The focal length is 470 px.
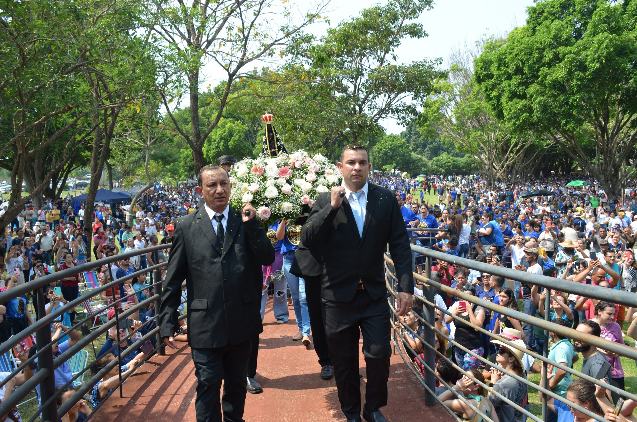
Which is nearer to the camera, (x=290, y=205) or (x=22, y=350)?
(x=290, y=205)

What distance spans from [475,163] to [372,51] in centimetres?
5214

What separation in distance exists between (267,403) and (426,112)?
75.7 ft

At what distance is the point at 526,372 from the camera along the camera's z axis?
4.63 meters

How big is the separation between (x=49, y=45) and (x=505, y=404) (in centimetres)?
900

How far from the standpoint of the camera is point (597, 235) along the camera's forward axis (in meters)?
13.7

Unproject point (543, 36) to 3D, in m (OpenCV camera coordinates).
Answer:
(10.25, -7.96, 21.19)

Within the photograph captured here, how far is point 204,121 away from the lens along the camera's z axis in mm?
54625

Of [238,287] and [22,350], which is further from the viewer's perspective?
[22,350]

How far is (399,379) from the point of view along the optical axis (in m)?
4.12

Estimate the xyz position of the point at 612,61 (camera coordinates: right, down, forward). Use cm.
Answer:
(1204, -611, 1906)

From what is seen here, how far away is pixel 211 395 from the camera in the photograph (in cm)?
303

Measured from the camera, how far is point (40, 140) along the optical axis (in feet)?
75.4

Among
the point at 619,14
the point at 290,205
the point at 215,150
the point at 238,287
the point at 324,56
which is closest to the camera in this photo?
the point at 238,287

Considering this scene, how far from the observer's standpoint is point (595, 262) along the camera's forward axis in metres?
6.53

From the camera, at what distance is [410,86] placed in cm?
1806

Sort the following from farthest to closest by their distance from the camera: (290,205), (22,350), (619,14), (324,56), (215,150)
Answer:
(215,150) → (619,14) → (324,56) → (22,350) → (290,205)

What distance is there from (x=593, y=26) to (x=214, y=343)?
73.9 ft

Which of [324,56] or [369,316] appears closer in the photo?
[369,316]

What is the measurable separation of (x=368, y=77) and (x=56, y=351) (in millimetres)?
14782

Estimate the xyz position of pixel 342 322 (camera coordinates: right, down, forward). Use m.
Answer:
(0.17, 0.78, 3.25)

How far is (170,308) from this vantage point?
310 cm

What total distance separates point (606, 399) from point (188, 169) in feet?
192
